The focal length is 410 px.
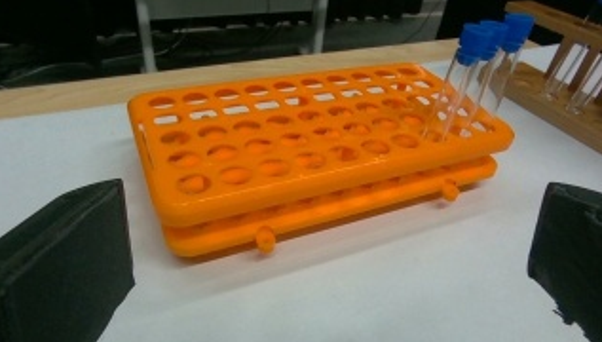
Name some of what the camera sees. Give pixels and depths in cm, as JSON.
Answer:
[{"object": "orange rack", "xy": [287, 152], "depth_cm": 24.3}]

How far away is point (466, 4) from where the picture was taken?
1.423 metres

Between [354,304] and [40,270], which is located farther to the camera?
[354,304]

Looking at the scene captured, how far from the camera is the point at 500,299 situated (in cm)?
23.3

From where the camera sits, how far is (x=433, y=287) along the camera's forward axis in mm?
236

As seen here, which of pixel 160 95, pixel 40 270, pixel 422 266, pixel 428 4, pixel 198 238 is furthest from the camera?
pixel 428 4

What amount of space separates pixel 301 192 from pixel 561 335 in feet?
0.518

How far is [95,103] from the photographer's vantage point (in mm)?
391

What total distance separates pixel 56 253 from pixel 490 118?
284mm

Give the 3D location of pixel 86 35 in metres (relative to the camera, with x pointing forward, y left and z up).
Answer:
(1.462, 0.769, 0.486)

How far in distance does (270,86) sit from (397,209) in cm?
12.9

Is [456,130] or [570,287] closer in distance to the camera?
[570,287]

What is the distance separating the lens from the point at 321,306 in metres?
0.219

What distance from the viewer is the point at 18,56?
1.768 meters

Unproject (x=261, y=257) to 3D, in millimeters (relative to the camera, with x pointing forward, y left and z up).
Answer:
(241, 24, -51)

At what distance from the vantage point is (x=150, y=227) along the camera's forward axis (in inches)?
9.91

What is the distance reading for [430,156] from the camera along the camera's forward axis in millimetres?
261

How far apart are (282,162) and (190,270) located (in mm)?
80
